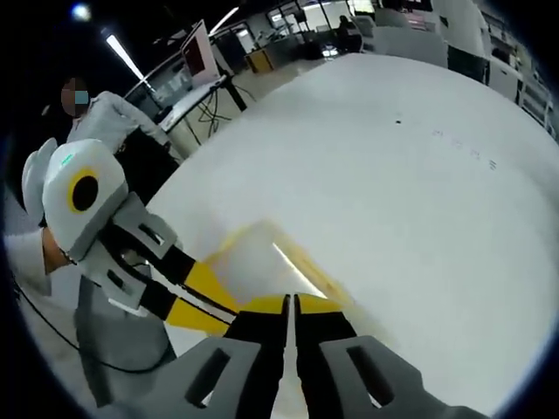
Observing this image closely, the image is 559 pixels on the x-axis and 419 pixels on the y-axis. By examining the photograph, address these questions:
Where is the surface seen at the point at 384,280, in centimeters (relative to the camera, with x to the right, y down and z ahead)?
(10.6, 7.5, 17.0)

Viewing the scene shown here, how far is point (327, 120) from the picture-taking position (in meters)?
0.357

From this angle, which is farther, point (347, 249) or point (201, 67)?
point (201, 67)

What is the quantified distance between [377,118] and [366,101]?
0.281ft

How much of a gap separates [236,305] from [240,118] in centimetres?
58.7

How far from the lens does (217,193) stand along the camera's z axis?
1.172 feet

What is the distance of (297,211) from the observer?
0.262m

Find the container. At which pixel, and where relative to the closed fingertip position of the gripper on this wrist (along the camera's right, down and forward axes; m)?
(262,257), offset (-0.044, 0.007, 0.114)

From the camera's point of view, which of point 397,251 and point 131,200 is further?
point 397,251

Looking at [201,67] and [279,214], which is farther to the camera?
[201,67]

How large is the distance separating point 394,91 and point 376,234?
417mm

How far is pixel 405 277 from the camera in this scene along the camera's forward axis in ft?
0.530

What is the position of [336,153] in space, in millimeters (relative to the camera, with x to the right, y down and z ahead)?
(85, -100, 295)

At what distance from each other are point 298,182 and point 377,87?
1.276 ft

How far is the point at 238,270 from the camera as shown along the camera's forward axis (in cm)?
24.5

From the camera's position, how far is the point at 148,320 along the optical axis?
0.246m

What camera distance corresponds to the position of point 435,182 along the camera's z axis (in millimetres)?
198

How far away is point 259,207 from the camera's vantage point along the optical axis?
0.293 metres
